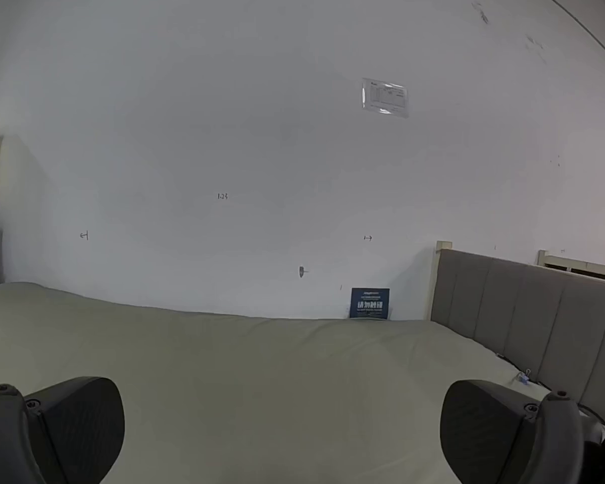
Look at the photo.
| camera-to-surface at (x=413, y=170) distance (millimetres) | 1186 |
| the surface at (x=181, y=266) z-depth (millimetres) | 1082 |
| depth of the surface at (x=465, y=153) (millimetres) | 1216 |
